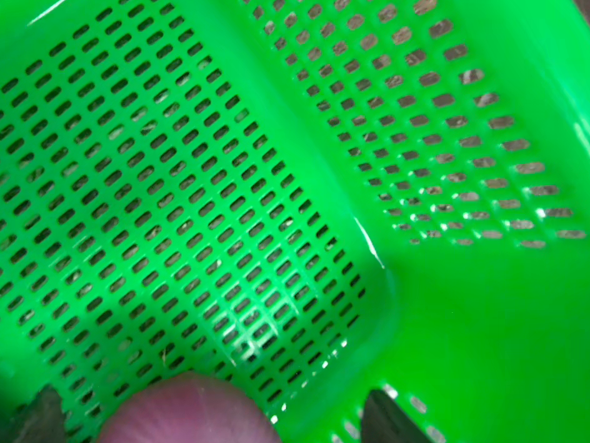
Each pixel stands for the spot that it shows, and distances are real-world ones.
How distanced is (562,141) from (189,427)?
130 mm

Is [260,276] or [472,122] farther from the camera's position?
[260,276]

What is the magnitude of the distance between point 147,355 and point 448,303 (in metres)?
0.124

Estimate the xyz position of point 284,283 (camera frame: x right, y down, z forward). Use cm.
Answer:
(-0.6, 2.5, 19.1)

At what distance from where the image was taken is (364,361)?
8.10 inches

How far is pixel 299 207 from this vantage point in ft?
0.633

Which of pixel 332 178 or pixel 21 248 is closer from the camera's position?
pixel 21 248

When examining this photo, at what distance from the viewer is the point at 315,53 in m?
0.157

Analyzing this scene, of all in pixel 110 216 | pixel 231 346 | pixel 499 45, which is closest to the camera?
pixel 499 45

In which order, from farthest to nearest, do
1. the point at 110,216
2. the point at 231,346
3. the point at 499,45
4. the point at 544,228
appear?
the point at 231,346 → the point at 110,216 → the point at 544,228 → the point at 499,45

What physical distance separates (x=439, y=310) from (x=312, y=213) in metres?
0.062

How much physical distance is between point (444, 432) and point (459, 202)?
0.082 metres

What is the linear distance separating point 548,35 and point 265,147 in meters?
0.103

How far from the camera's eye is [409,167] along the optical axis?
0.534 ft

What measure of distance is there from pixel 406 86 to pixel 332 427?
0.137m

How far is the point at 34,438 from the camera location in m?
0.075

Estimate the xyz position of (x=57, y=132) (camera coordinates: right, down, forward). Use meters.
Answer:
(-0.097, -0.033, 0.153)

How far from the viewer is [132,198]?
0.166m

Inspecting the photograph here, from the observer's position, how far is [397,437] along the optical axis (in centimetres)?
8.7

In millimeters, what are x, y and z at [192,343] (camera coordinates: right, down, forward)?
(-45, 48, 180)

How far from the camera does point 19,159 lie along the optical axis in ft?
0.492

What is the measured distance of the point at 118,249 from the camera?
0.166 metres
